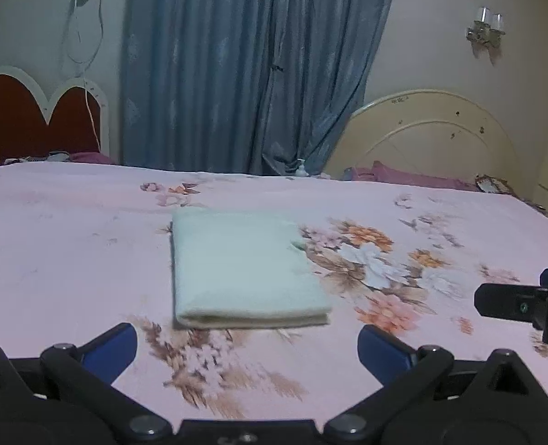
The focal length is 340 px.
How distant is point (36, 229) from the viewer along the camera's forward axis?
0.500 meters

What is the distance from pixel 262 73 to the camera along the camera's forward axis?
1.705 meters

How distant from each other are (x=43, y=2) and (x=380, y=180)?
2300 mm

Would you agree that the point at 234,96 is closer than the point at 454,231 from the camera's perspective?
No

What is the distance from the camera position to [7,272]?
0.386 m

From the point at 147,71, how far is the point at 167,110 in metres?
0.250

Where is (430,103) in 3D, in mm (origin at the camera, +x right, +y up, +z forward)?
(1008, 769, 1934)

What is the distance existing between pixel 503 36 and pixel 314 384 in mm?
2685

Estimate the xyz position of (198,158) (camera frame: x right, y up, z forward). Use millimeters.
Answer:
(-418, 363, 1868)

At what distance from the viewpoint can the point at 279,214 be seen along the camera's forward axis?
2.277ft

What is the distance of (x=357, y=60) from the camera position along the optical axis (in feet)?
5.769

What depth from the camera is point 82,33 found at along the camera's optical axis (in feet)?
4.851

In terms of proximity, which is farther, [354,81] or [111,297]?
[354,81]

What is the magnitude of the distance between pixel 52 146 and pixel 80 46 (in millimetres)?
613

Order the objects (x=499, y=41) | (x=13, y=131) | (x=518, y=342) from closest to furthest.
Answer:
(x=518, y=342)
(x=13, y=131)
(x=499, y=41)

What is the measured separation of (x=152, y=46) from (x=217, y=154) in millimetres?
716

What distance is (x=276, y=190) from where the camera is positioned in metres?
0.811

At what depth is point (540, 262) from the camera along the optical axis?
67.3 centimetres

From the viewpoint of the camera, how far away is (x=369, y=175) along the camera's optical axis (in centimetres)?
199.8

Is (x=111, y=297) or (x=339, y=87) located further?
(x=339, y=87)

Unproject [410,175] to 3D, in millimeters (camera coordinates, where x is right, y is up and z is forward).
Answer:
(880, 312, 2059)

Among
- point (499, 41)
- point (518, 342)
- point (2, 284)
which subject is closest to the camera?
point (2, 284)

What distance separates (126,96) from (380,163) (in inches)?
60.92
